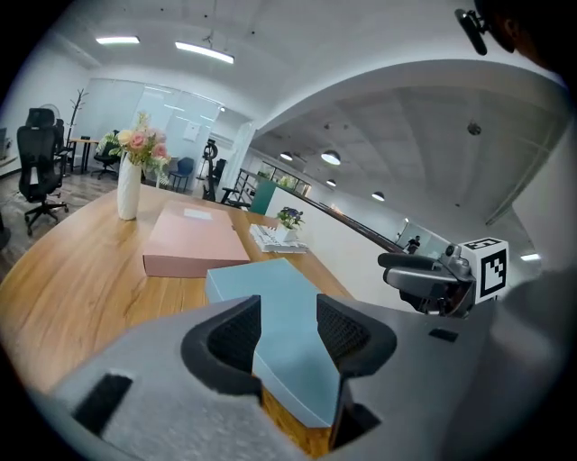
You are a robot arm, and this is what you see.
Input: The surface at (175, 132) closer than the surface at (299, 111)?
Output: no
Input: How far is the surface at (288, 337) from me, looking through this camera? Measure in m.
Output: 0.18
Input: The surface at (277, 187) and the surface at (288, 337): distance? Measure in m.
Output: 1.21
Input: The surface at (263, 237) vs the surface at (277, 187), which is nearer the lens?
Output: surface at (263, 237)
